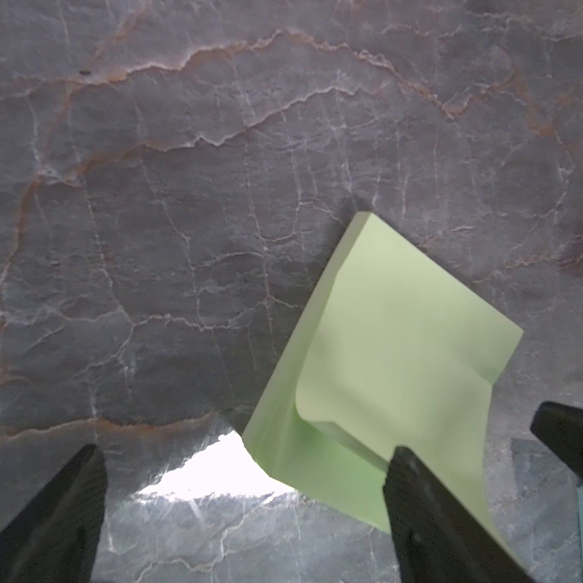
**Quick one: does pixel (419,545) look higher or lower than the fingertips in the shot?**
lower

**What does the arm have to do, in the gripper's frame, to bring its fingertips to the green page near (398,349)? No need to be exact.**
right by 5 cm / up by 0 cm / forward by 4 cm

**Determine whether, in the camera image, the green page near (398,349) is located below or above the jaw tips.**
above

